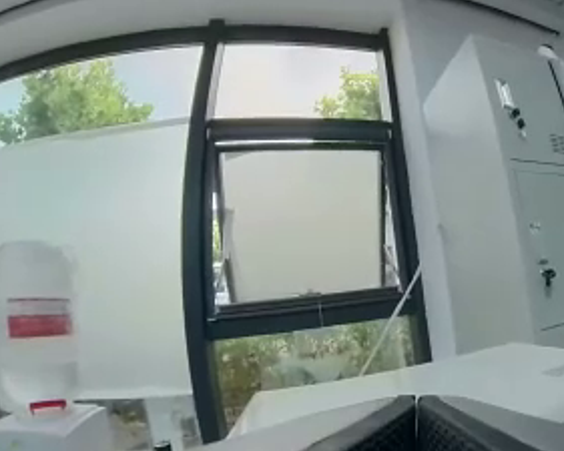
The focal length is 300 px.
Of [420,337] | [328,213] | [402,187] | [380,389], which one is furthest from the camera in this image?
[328,213]

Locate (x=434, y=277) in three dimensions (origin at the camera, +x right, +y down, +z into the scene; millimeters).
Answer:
(567, 200, 1041)

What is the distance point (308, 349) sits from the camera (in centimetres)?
125.9

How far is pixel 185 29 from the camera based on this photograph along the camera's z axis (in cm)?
163.8

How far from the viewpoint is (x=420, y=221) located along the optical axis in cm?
116.8

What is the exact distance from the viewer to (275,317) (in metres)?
1.210

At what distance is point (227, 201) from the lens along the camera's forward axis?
1.502 m

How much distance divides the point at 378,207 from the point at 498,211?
0.818 m

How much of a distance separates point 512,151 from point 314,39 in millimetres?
1378

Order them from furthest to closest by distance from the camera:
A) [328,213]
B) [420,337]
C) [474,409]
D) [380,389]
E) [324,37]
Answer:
[324,37] → [328,213] → [420,337] → [380,389] → [474,409]

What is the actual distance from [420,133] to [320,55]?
0.836 meters

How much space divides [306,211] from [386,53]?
981mm

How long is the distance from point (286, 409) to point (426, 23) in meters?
1.689

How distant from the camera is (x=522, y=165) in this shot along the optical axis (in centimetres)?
59.3

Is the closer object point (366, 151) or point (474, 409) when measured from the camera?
point (474, 409)

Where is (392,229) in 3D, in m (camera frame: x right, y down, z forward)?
(0.507, 0.015, 1.364)

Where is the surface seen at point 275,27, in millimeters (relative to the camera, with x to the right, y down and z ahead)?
(-104, -1102, 1631)

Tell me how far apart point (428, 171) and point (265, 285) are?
87.7 cm

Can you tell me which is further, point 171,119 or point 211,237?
point 171,119

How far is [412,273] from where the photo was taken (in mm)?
1203

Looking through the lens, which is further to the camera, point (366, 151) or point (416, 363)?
point (366, 151)

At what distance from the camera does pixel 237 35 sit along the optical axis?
1624 mm

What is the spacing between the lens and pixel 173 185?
141.9 centimetres
